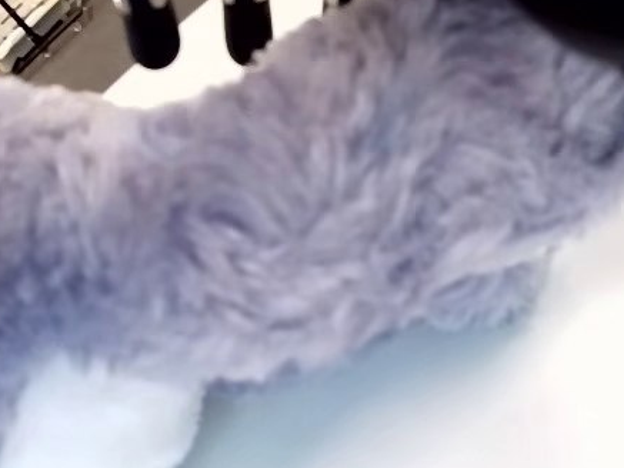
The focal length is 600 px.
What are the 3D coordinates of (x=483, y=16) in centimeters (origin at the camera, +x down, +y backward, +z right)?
(-3.9, -9.9, 3.1)

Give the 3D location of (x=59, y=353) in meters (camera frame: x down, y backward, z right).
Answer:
(0.024, -0.109, -0.050)

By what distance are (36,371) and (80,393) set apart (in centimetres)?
1.1

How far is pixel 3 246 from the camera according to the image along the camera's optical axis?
4.11 inches

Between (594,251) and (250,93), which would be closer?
(250,93)

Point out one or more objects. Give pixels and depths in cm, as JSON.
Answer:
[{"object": "doll", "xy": [296, 234], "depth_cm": 10.4}]

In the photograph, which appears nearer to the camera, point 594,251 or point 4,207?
point 4,207

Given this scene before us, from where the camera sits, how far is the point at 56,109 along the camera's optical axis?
0.115 metres

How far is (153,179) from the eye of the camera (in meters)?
0.105

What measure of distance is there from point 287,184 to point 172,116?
27 mm

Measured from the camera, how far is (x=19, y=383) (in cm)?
10.7

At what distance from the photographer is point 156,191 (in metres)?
0.104

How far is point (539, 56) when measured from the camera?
9.7 centimetres

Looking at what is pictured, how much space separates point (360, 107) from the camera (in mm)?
102

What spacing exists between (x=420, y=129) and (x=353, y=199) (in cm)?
1.7

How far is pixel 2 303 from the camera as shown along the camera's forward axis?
104 mm
